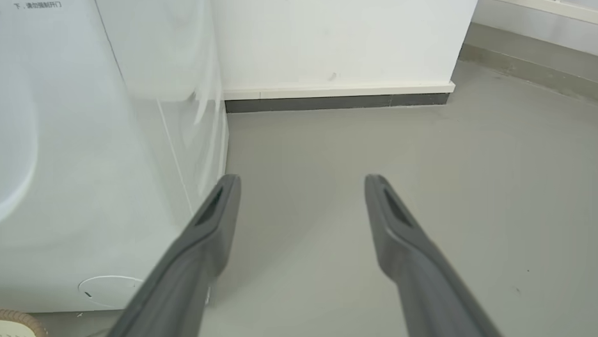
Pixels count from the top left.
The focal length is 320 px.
<question>Which one is more in the foreground, the spot at pixel (x=554, y=43) or the spot at pixel (x=276, y=304)?</question>
<answer>the spot at pixel (x=276, y=304)</answer>
<question>whether the spot at pixel (x=533, y=87) is farther from the viewer than the spot at pixel (x=511, y=25)</question>
<answer>no</answer>
<question>From this vantage point, how far off is the spot at pixel (x=277, y=200)?</question>
<answer>0.705 m</answer>
